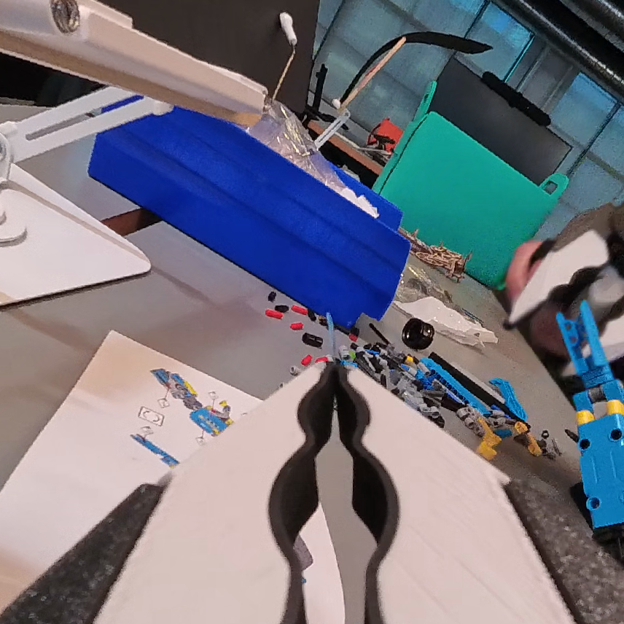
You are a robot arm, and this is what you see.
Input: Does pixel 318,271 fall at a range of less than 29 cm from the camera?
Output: no
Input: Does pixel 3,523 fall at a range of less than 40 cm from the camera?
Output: yes
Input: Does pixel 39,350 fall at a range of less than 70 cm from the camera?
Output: yes
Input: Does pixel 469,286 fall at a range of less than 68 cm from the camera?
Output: no
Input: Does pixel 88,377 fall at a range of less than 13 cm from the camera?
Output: no
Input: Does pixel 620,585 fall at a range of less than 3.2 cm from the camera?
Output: no
